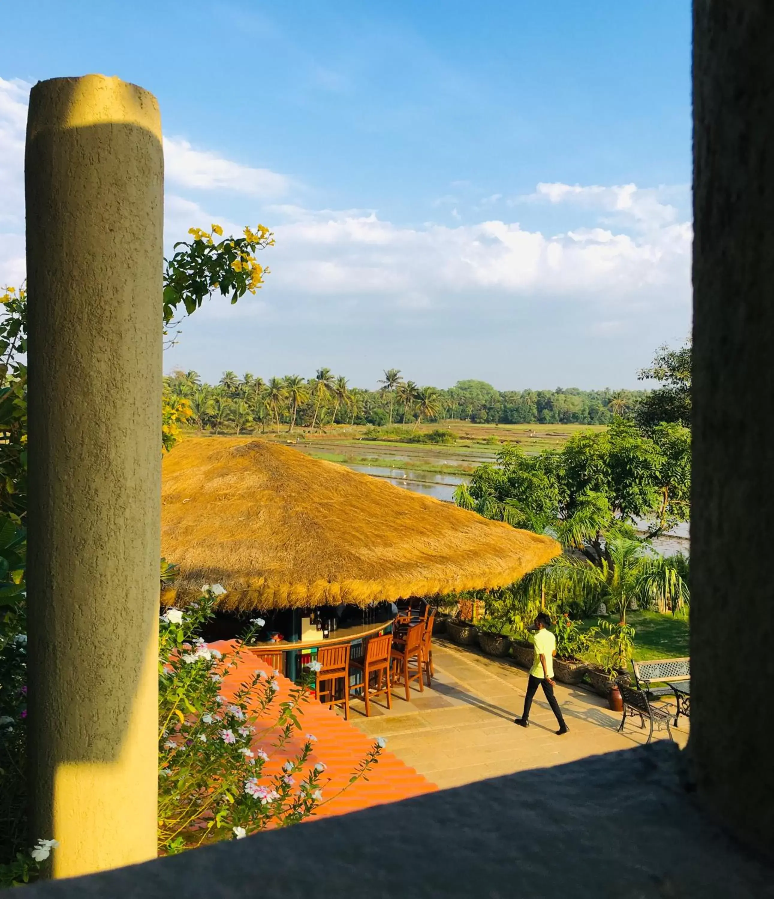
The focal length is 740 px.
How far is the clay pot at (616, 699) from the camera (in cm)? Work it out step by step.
Edges: (614, 683), (618, 712)
Physical size ≈ 32.9 cm
Size in pixels = √((618 - 614)² + (712 - 683)²) = 29 px
Distance from the camera = focal length · physical size / size in pixels = 740 · 32.9 / 29 = 839.5 cm
